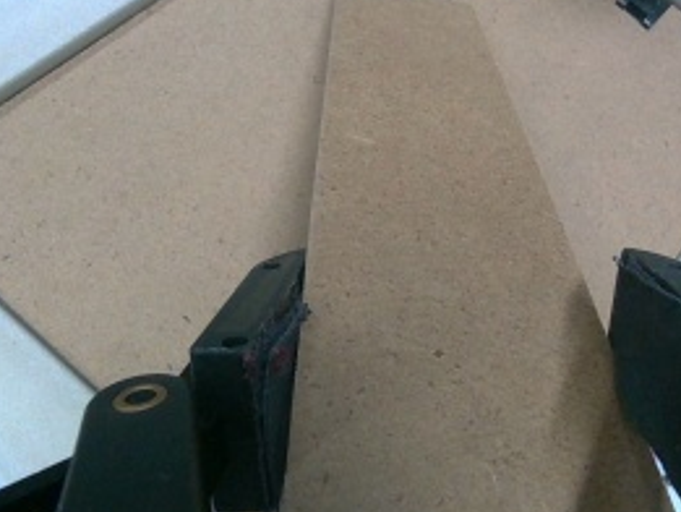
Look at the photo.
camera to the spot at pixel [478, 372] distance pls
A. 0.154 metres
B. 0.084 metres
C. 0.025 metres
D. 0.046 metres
B.

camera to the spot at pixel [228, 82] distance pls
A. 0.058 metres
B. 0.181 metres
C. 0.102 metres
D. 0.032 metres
B.

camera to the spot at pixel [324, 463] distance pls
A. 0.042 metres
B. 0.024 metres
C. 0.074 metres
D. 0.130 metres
C.

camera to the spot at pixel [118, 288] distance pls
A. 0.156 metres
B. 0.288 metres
A.

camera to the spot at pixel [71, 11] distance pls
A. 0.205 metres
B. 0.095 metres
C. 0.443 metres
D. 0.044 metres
A.

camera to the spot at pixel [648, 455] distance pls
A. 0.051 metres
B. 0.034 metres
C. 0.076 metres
C.

